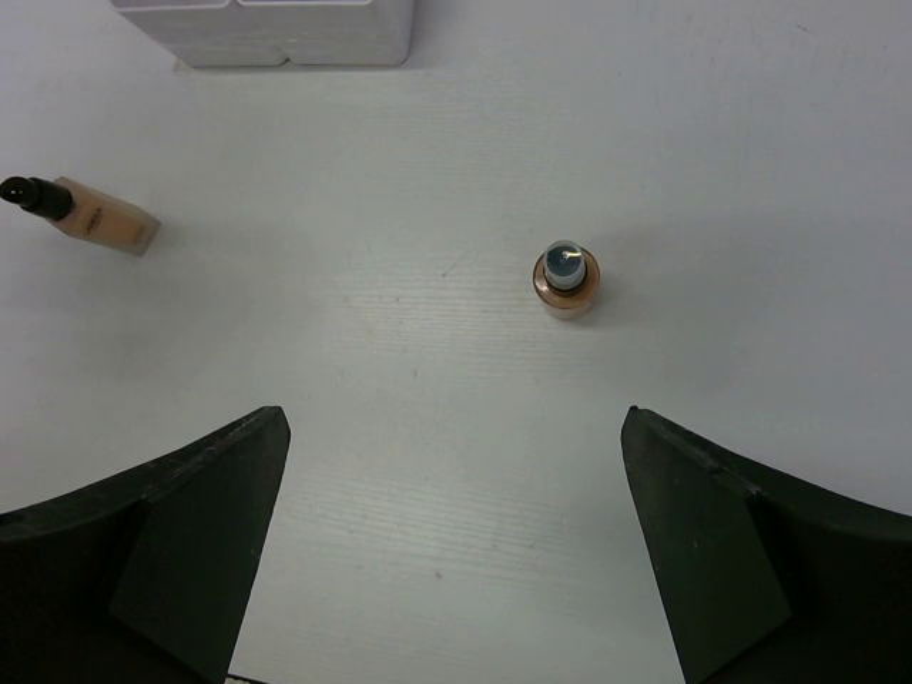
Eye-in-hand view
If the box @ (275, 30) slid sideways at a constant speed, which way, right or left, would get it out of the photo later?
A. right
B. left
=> A.
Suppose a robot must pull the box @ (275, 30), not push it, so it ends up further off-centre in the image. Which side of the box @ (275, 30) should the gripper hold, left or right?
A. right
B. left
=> B.
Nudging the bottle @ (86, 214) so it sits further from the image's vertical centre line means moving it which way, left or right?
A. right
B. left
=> B.
